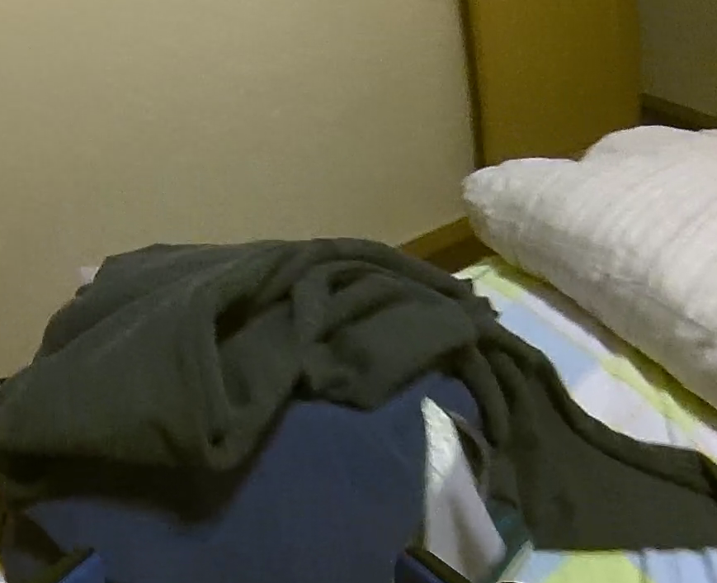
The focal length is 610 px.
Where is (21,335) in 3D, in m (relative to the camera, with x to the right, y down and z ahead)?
(-0.710, 0.075, 1.191)

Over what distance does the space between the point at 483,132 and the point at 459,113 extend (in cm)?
7.6

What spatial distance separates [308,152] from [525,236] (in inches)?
32.17

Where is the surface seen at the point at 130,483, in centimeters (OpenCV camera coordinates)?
(-10.8, 9.1, 27.5)

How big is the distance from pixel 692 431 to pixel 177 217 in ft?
3.574

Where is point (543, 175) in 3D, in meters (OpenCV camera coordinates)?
(0.215, -0.138, 0.695)

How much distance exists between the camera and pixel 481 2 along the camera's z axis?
1420 mm

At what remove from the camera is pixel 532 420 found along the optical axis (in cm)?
46.9

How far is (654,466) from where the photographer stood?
45.6cm

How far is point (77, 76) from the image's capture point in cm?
106.9

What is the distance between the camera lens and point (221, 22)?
118.1 cm

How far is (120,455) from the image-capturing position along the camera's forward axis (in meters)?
0.261

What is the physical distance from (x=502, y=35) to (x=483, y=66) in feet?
0.339

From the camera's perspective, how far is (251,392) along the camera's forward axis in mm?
284

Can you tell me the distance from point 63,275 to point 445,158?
0.982 metres

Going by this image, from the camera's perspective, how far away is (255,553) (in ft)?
0.904

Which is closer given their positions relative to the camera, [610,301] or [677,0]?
[610,301]

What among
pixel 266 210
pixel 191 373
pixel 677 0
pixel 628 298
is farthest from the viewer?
pixel 677 0

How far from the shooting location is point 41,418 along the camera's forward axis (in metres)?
0.267

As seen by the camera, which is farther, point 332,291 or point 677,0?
point 677,0

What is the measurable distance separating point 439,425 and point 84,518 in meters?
0.196

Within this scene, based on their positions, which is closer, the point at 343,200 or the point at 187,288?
the point at 187,288

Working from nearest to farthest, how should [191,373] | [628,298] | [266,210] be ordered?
[191,373] < [628,298] < [266,210]
